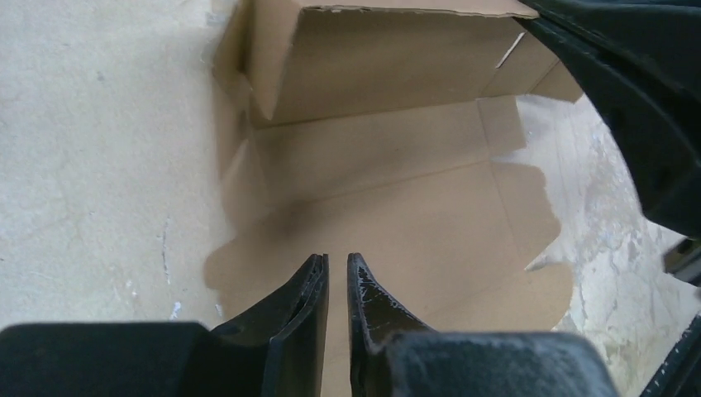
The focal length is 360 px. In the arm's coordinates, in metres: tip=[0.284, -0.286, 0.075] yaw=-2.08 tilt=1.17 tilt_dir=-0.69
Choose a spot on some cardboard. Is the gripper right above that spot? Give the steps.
Cardboard: pixel (364, 174)
Spot straight below the gripper: (298, 275)
Error right in the picture ≈ 0.040 m
Error up in the picture ≈ 0.067 m
Picture right, in the arm's axes = (cos(yaw), sin(yaw)) = (cos(-2.08), sin(-2.08)) = (-0.487, -0.873)
Picture up, in the arm's axes = (-sin(yaw), cos(yaw)) = (0.873, -0.487)
Move = error right × picture right + error up × picture up = 0.040 × (-0.487, -0.873) + 0.067 × (0.873, -0.487) = (0.039, -0.068) m
New position = tip + move = (0.284, -0.286) + (0.039, -0.068) = (0.323, -0.354) m
Length of the move = √(0.039² + (-0.068)²) = 0.078 m
Lined up (within 0.02 m)? 0.078 ≥ 0.02, so no
